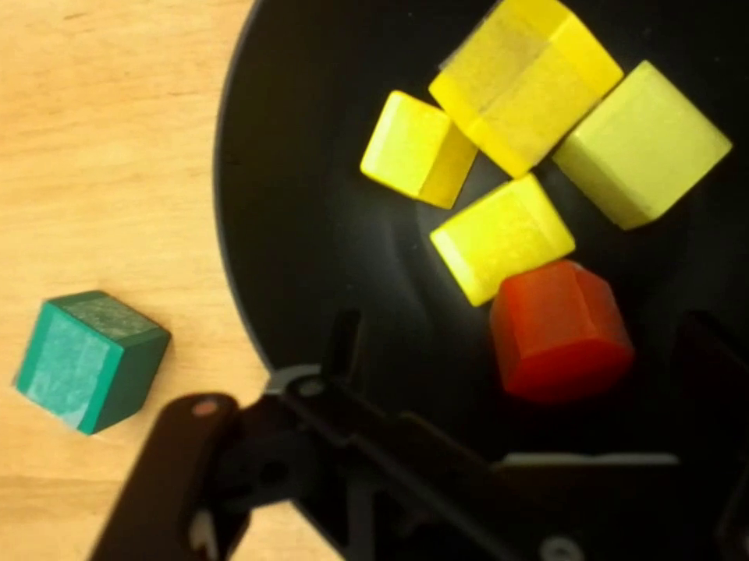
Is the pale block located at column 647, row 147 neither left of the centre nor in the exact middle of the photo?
yes
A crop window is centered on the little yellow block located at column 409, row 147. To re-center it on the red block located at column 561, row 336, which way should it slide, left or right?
right
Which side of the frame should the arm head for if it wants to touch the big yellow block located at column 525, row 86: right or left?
right
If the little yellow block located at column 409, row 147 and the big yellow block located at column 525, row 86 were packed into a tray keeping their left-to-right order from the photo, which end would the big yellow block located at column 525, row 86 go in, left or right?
right
